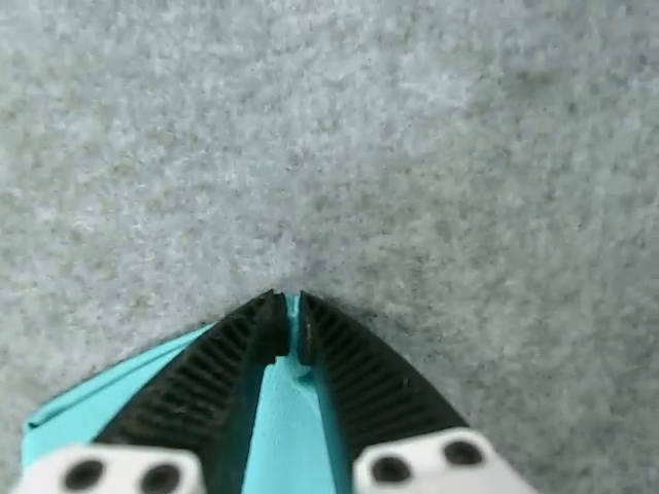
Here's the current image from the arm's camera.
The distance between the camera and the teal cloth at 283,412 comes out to 13.5 cm.
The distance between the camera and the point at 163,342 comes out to 14.6 cm.
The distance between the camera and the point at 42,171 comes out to 14.3 cm.
